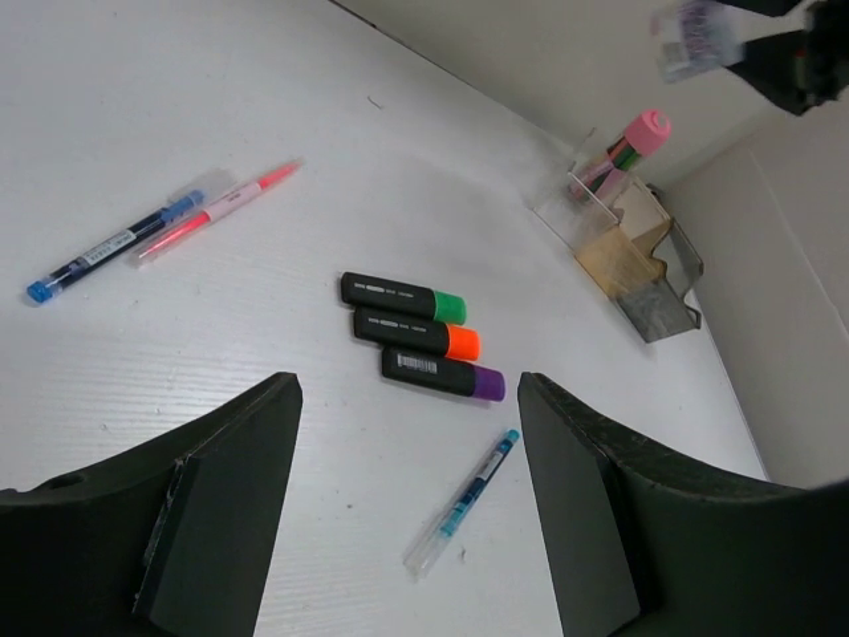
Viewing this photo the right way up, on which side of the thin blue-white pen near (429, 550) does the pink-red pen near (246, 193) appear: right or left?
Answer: Left.
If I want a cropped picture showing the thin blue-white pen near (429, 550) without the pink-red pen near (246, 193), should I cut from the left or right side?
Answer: Left.
